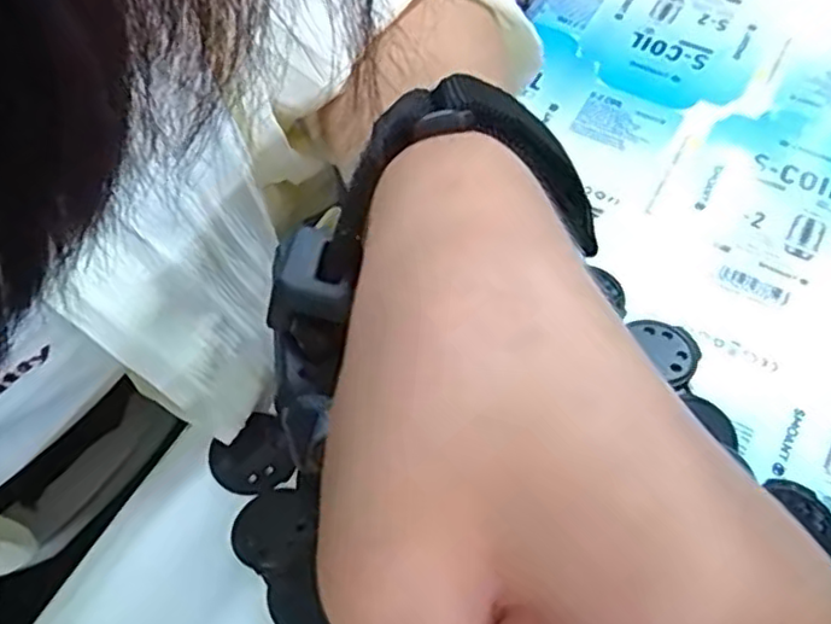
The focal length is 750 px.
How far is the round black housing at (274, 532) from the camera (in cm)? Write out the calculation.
Endpoints: (268, 491), (268, 576)
True size: about 2.8 cm
Size in pixels = 576 - 491 = 85 px
Depth = focal length * true size / size in pixels = 750 * 2.8 / 85 = 24.7 cm
